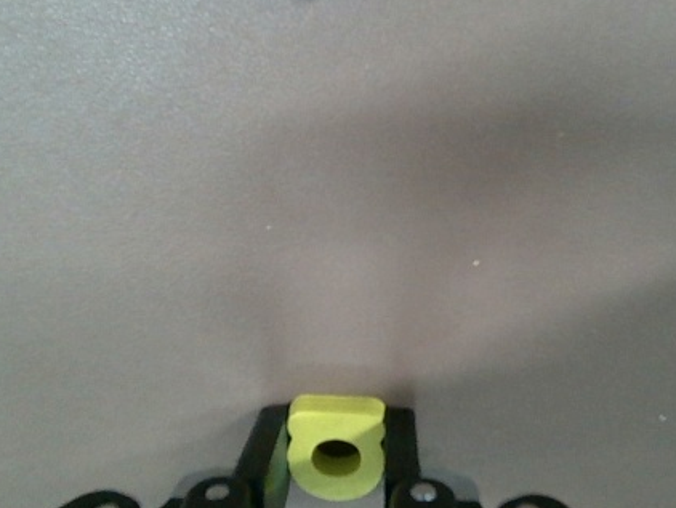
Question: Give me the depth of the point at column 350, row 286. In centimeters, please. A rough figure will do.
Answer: roughly 15 centimeters

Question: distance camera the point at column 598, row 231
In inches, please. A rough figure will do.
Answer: roughly 5 inches

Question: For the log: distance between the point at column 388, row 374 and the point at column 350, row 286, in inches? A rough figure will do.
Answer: roughly 1 inch

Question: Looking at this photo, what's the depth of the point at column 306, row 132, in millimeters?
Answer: roughly 139 millimeters

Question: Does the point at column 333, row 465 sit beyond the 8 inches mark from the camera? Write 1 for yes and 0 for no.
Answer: 0

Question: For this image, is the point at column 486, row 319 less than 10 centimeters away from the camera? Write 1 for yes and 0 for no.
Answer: 0

